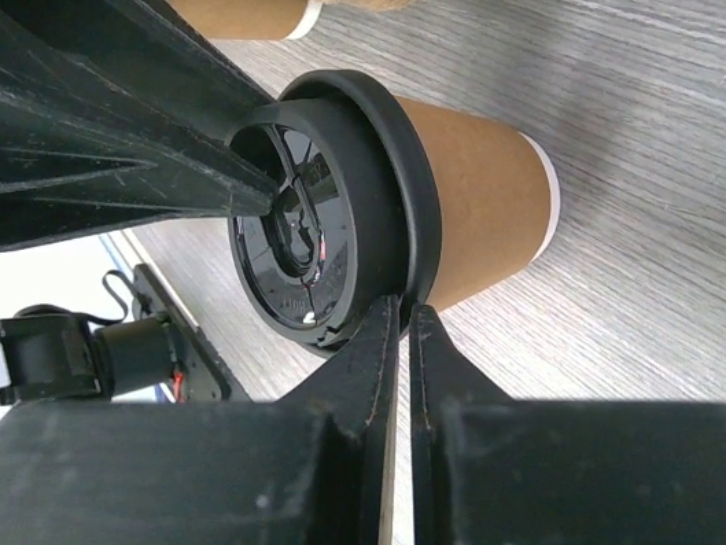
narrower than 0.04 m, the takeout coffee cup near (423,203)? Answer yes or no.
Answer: No
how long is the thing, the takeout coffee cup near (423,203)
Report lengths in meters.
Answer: ~0.111 m
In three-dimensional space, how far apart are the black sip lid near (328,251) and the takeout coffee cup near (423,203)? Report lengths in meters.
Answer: ~0.029 m
